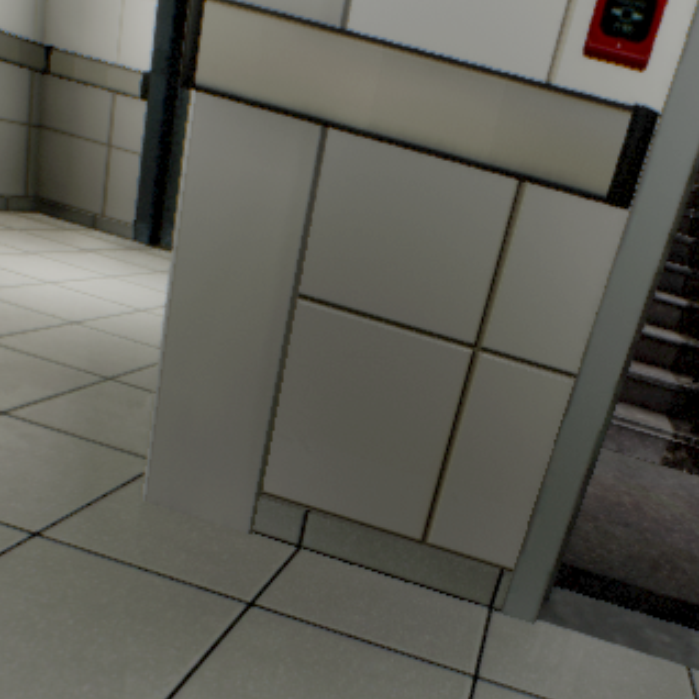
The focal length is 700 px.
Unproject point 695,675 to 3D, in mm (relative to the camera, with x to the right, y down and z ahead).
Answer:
(823, 776, 1483)

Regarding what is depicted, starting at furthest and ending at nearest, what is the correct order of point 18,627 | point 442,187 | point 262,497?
point 262,497 > point 442,187 > point 18,627

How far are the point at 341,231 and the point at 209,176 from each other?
0.30m

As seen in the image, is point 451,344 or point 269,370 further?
point 269,370

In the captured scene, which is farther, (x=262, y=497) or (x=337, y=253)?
(x=262, y=497)

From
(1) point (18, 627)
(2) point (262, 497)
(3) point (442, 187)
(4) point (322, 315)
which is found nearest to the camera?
(1) point (18, 627)

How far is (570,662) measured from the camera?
4.79ft

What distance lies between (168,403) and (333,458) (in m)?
0.42

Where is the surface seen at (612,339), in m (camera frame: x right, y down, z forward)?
(0.56, -0.02, 1.44)

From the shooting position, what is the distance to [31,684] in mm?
1179

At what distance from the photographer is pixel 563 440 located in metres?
1.50

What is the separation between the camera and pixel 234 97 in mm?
1586

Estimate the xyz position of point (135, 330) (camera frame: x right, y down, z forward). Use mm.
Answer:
(-924, -54, 3371)

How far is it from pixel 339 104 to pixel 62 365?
165 cm

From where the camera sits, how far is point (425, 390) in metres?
1.61

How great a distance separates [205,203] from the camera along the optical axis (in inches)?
65.7

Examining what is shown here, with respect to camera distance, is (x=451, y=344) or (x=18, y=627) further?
(x=451, y=344)

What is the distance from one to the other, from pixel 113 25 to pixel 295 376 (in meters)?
4.65

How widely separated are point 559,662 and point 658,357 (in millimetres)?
2515

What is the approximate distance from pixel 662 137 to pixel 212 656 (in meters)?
1.32

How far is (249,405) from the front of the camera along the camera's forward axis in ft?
5.64

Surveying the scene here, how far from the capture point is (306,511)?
174cm

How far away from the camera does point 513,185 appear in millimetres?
1486
